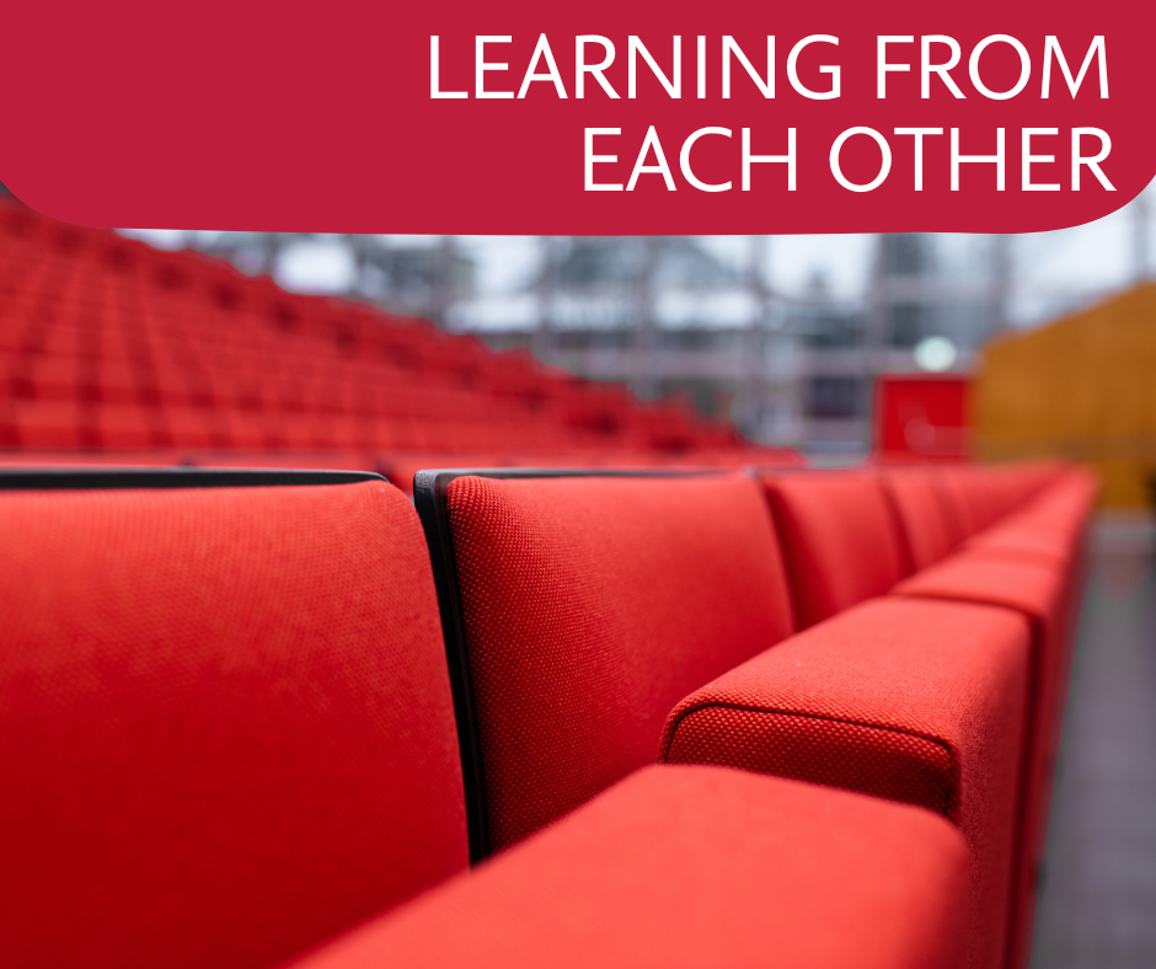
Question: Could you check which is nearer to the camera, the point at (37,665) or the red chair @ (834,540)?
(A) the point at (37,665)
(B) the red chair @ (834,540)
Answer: (A)

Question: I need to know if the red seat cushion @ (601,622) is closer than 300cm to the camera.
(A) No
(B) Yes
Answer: (B)

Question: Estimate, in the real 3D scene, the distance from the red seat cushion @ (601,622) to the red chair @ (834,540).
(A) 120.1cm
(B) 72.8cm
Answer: (B)

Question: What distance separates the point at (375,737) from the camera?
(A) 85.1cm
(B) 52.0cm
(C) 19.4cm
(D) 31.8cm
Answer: (A)

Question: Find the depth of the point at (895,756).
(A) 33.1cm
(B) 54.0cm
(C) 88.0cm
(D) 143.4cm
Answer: (C)

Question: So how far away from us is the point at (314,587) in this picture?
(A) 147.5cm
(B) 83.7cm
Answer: (B)

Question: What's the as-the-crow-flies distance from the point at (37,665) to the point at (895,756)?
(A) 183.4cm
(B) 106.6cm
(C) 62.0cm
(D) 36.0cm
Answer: (C)

